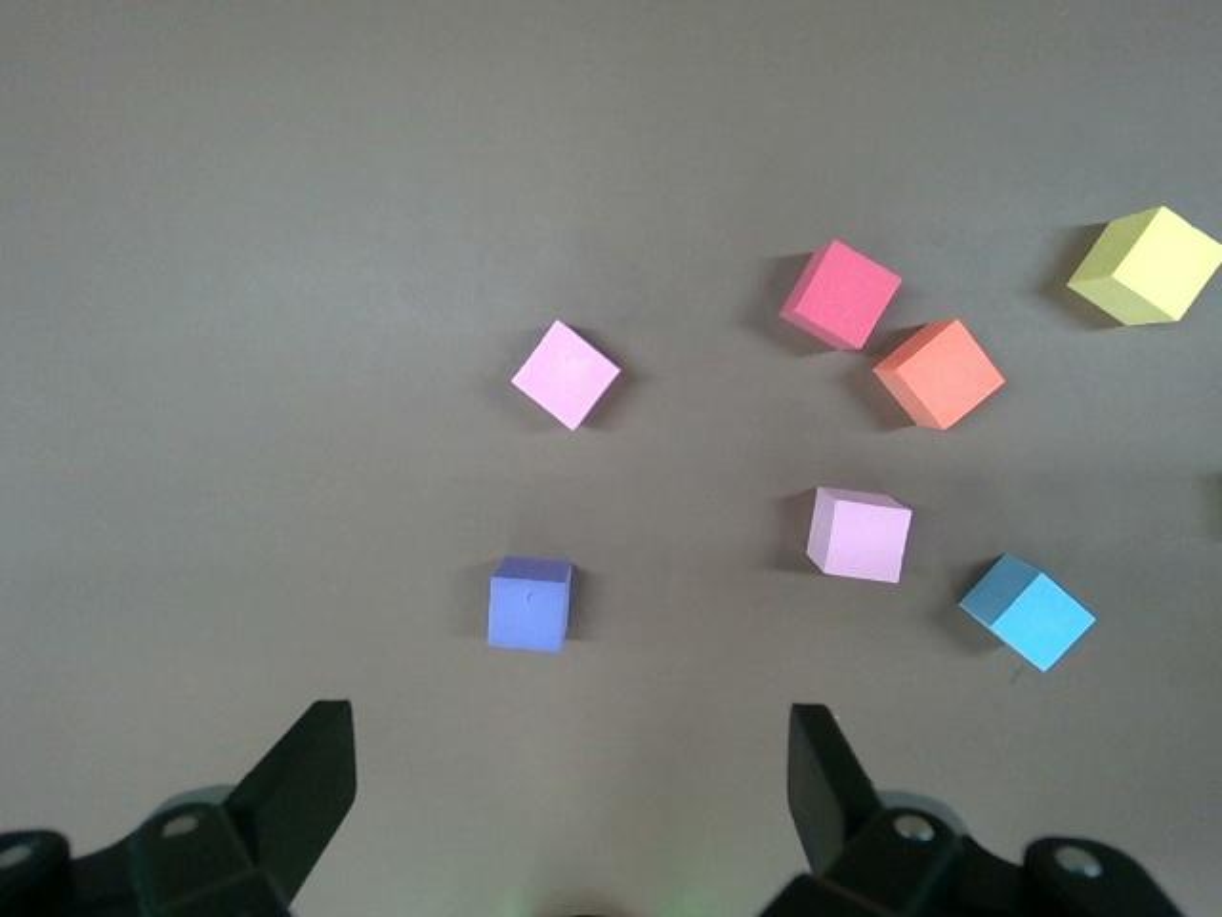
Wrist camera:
Vertical direction of the light blue cube near x=1016, y=600 from the yellow cube near x=1152, y=258 in the frame: down
Since the yellow cube near x=1152, y=258 won't move, the orange block near x=940, y=373 must go to the right in the image to meet it.
The position of the light blue cube near x=1016, y=600, relative to the orange block near x=940, y=373 in the camera's left/right, up/down and forward/back directions, is 6.9 cm to the right, 17.7 cm down and 1.8 cm forward.
